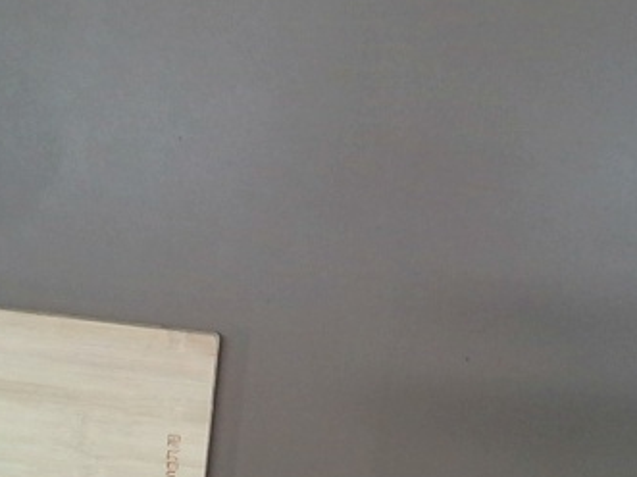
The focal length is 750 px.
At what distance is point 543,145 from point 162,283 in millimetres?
324

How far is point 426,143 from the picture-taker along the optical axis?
59.7 centimetres

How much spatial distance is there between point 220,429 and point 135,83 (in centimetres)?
28.7

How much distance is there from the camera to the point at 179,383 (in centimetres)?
59.1

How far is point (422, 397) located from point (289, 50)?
0.976 feet

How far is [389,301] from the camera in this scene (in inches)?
23.68

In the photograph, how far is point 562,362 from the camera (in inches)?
23.74

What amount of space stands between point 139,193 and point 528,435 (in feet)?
1.22

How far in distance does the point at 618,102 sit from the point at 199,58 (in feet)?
1.10

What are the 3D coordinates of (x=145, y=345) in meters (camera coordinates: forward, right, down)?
(0.590, -0.138, 0.085)

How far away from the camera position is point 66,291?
1.973ft

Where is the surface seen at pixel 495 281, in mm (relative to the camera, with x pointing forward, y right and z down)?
(601, 143, 35)

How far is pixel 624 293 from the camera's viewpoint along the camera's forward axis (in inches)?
23.64

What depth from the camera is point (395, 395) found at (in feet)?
1.98

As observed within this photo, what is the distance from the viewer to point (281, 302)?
60.1 cm

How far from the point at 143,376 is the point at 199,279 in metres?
0.09

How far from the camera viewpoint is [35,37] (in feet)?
1.95

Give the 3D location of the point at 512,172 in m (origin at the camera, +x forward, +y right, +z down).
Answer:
(0.597, 0.155, -0.053)
